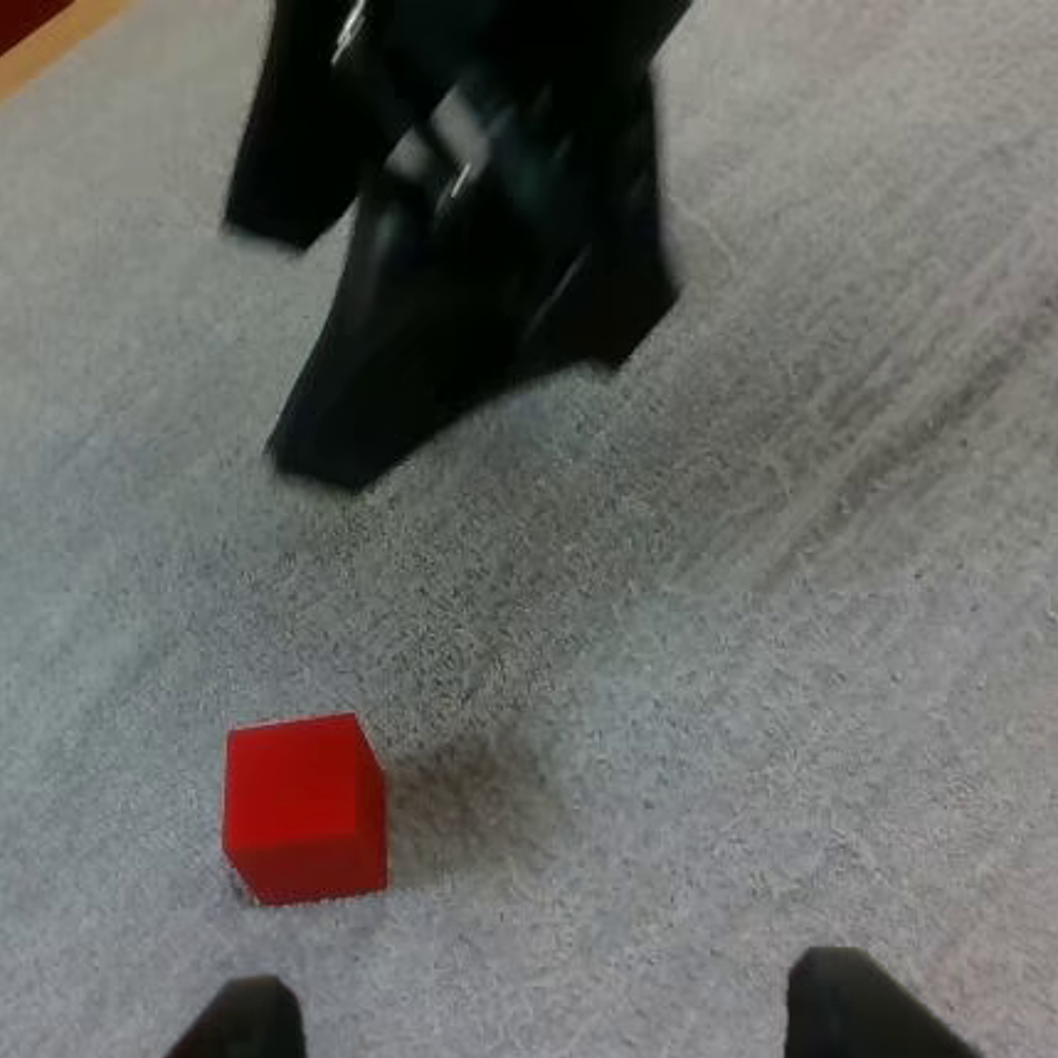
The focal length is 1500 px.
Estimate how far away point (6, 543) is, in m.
0.53
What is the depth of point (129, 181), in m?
0.63
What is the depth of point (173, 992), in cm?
42.2
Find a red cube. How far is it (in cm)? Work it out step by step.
Position in the image: (304, 783)
Opposite edges: (291, 724), (315, 897)
Size in the image = sqrt((315 - 291)^2 + (897 - 724)^2) = 175 px
Actual size ≈ 5.0 cm
Distance from the camera = focal length * actual size / size in the image = 1500 * 5.0 / 175 = 42.9 cm
